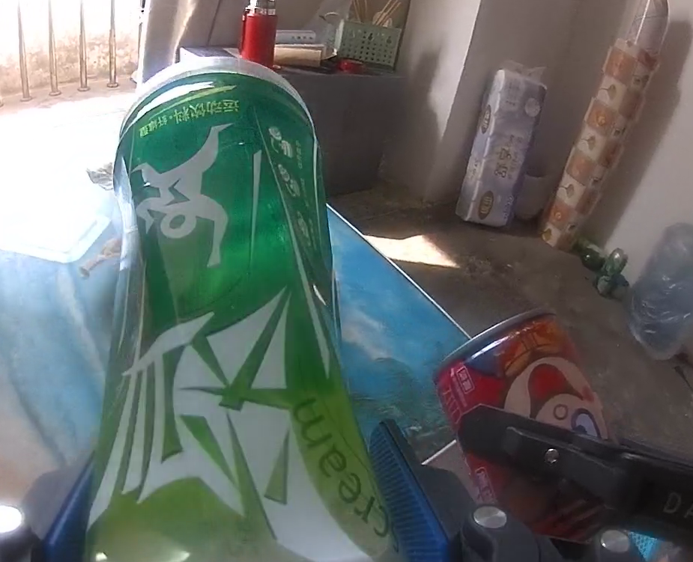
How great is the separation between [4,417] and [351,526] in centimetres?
23.6

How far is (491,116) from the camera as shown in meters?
1.33

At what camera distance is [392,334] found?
336 mm

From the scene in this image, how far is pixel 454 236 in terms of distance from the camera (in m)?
1.42

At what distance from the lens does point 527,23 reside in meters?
1.25

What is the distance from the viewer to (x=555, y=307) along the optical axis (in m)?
1.28

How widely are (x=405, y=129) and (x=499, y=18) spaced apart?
510 mm

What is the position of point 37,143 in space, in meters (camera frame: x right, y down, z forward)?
(-0.358, -0.176, 0.444)

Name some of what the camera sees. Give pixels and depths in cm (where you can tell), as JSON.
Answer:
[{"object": "clear tray", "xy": [37, 221]}, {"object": "green-labelled plastic bottle", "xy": [224, 303], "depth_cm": 9.0}]

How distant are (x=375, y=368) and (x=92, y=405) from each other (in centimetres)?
18.3

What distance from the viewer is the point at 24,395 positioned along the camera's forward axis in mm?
217

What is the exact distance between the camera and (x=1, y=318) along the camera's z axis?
0.825 ft

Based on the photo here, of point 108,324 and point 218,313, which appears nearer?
point 218,313

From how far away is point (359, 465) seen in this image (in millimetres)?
85

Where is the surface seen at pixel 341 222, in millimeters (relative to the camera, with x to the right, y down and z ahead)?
(-4, -55, 437)

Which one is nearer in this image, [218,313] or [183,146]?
[218,313]

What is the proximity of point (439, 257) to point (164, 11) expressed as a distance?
105.1 cm

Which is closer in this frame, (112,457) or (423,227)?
(112,457)
